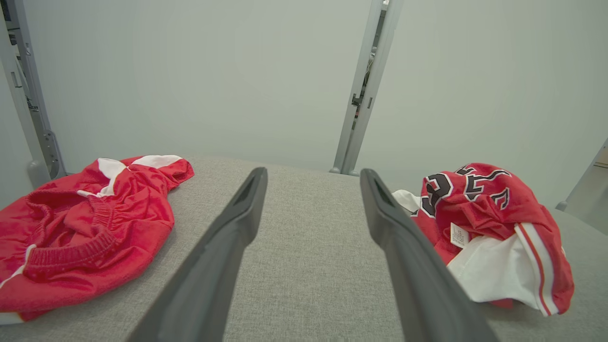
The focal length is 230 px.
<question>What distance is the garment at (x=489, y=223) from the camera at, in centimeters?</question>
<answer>25.7</answer>
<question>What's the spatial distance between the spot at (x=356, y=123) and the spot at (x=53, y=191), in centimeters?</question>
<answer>70.6</answer>
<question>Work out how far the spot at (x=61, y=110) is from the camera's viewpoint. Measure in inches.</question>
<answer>28.2</answer>
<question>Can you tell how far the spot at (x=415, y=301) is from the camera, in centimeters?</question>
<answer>5.7</answer>
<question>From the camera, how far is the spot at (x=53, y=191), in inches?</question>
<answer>10.7</answer>
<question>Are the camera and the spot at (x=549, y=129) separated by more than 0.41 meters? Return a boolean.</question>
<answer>True</answer>
